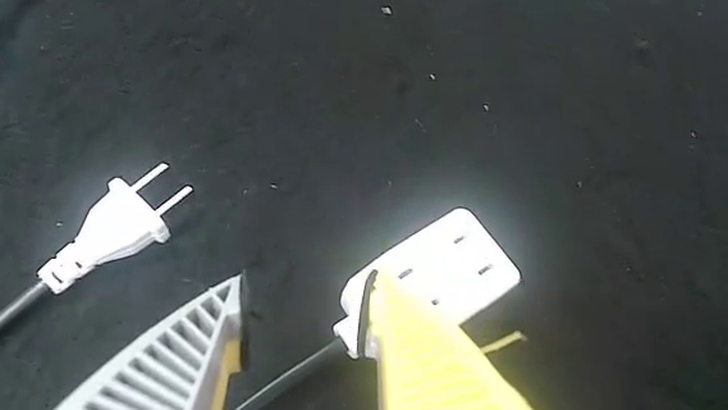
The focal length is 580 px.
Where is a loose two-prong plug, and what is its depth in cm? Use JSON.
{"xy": [115, 224], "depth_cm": 18.6}
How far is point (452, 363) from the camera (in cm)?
9.3
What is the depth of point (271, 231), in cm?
20.3
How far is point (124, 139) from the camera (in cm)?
21.5
